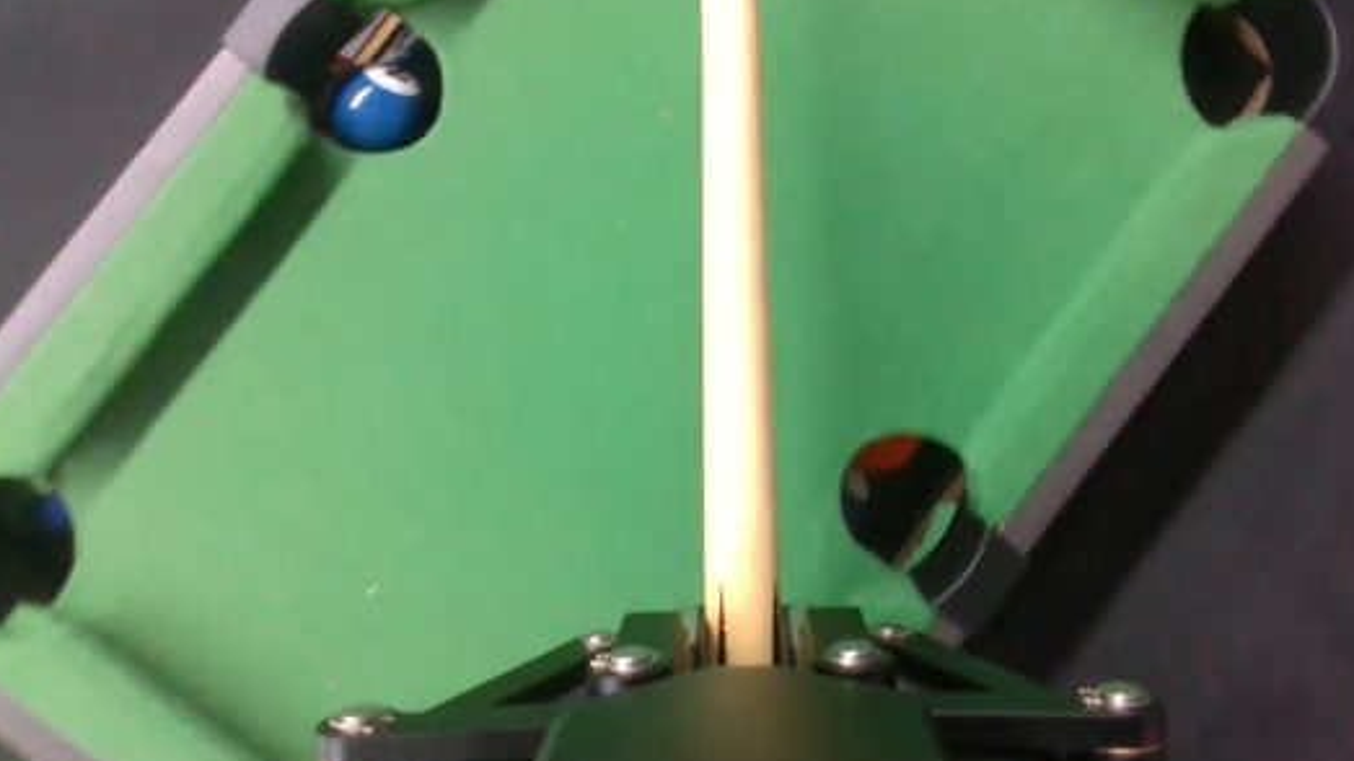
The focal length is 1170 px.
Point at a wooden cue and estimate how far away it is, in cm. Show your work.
Pixel: (733, 236)
Edge pixels: (703, 257), (768, 257)
Span in the image = 768 - 703 = 65 px
Real span: about 1.1 cm
Depth = focal length * real span / span in the image = 1170 * 1.1 / 65 = 19.8 cm
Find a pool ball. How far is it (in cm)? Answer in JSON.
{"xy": [891, 464], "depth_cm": 33.9}
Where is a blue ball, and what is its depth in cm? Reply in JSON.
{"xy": [384, 102], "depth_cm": 29.9}
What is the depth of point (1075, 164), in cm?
31.0
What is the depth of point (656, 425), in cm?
30.5
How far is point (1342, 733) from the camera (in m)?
0.378
